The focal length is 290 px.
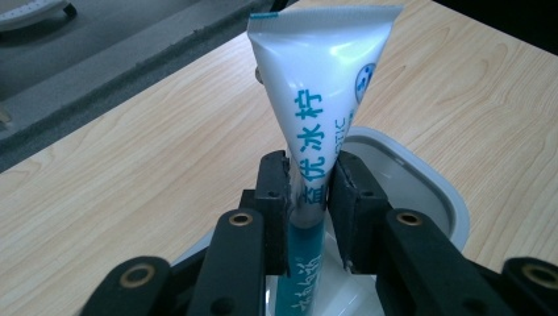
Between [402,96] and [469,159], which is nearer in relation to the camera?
[469,159]

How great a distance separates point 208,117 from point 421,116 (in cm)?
21.8

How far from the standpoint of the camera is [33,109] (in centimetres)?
108.4

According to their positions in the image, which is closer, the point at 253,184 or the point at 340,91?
the point at 340,91

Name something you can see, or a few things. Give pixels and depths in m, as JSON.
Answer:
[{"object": "white cup", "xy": [421, 178], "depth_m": 0.136}]

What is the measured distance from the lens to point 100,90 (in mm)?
1126

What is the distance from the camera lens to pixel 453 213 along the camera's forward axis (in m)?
0.12

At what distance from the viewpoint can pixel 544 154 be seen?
10.30 inches

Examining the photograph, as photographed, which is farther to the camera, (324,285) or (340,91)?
(324,285)

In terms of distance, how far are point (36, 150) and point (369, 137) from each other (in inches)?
48.49

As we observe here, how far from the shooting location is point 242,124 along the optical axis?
0.29 meters

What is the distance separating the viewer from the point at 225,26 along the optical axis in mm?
1305

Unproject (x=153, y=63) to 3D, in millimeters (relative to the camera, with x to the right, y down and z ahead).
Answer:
(-529, -396, 1193)

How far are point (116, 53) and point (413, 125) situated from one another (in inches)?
52.77

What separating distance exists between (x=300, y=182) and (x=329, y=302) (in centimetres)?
15.0

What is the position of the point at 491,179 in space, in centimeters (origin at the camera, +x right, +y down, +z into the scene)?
(18.8, 1.9, 25.1)

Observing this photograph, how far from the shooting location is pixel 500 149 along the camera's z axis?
0.27m

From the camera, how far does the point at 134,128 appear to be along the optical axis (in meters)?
0.29
